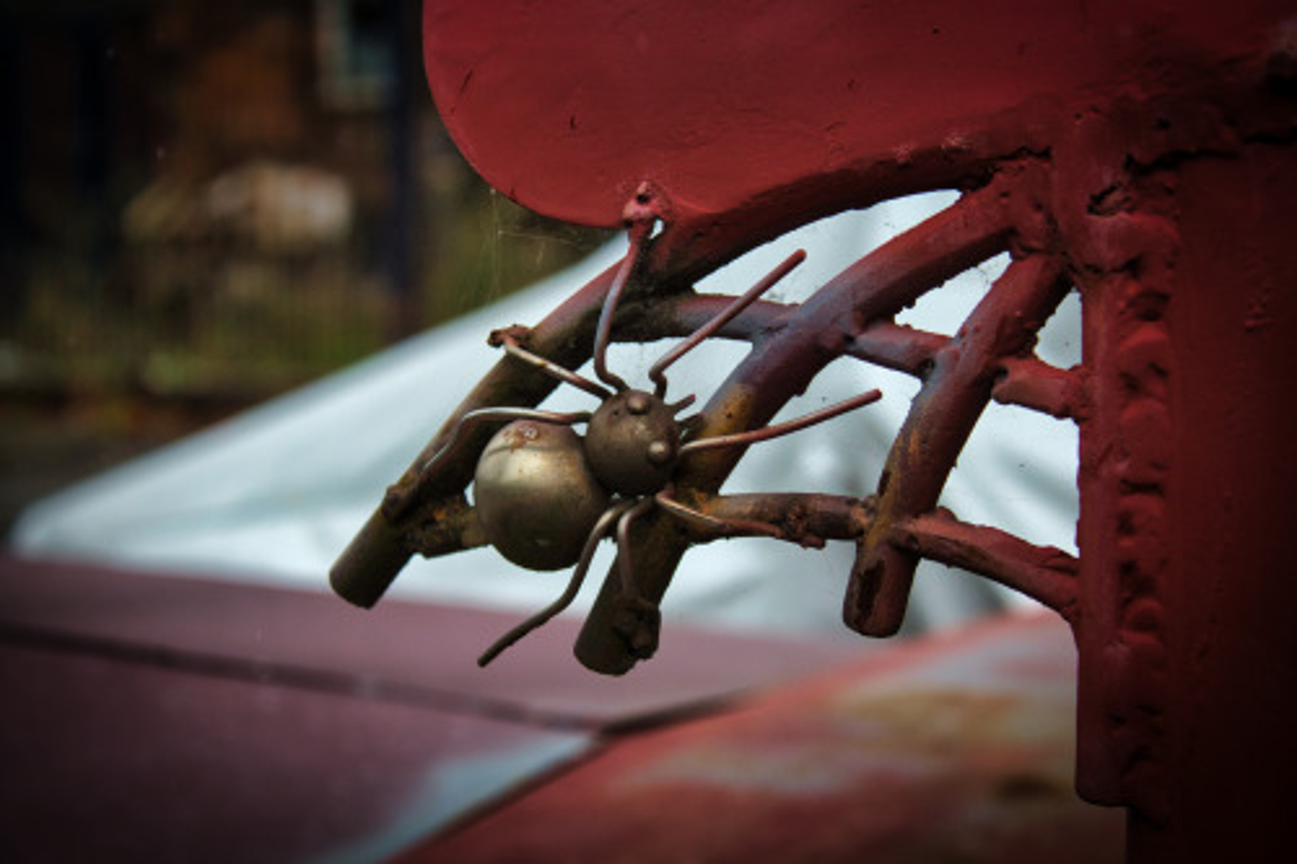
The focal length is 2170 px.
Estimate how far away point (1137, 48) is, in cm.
42.3
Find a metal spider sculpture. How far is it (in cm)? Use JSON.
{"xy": [603, 465], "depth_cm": 43.1}
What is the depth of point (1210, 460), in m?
0.422
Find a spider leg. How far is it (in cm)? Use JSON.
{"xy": [457, 439], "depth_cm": 46.5}
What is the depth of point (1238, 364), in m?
0.421
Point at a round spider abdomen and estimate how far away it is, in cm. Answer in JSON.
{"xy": [538, 494], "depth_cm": 43.2}
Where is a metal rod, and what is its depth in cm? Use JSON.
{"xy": [782, 426], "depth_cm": 43.4}
